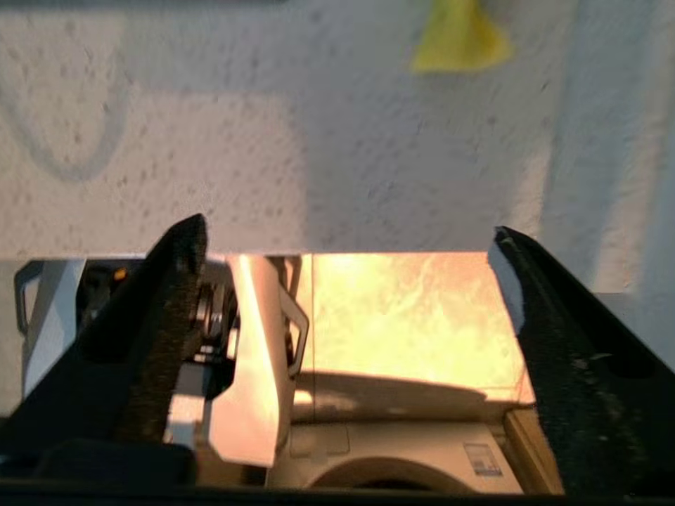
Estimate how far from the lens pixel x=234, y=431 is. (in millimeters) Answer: 1091 millimeters.
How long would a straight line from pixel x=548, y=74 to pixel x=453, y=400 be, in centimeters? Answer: 125.0 centimeters.
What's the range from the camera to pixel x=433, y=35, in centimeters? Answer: 18.0 centimeters.
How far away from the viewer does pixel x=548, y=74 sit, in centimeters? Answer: 19.0 centimeters.
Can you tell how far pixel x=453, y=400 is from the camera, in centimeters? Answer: 131.1 centimeters.
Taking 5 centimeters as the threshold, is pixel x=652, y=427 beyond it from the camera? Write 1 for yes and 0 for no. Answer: 1
